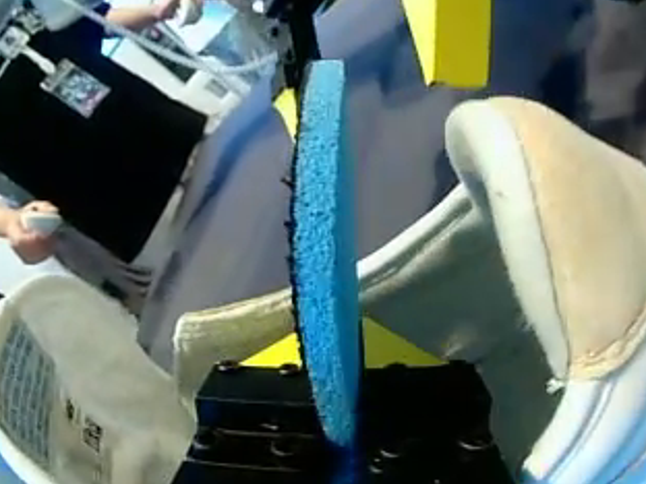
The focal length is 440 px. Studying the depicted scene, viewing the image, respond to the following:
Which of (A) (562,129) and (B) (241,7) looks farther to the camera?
(B) (241,7)

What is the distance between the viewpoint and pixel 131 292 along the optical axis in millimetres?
2992

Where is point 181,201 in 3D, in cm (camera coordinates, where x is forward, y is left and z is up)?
(77.3, 26.1, 6.8)

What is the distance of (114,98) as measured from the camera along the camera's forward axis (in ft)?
2.58

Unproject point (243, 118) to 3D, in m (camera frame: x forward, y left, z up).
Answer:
(0.752, 0.145, 0.218)

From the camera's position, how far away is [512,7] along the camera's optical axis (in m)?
0.28

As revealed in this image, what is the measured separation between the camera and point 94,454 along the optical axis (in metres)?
0.09

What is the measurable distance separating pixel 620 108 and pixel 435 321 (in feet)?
0.48

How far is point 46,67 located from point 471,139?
0.90m

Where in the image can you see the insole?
(321,191)

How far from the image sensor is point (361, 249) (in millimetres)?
286

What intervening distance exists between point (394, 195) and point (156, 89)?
0.79 metres

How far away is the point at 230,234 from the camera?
484 millimetres

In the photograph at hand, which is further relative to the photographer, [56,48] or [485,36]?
[56,48]

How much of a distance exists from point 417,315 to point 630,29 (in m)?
0.21

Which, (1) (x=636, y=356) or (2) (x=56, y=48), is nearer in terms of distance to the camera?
(1) (x=636, y=356)

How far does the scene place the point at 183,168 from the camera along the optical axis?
2.892ft

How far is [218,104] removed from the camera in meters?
4.41
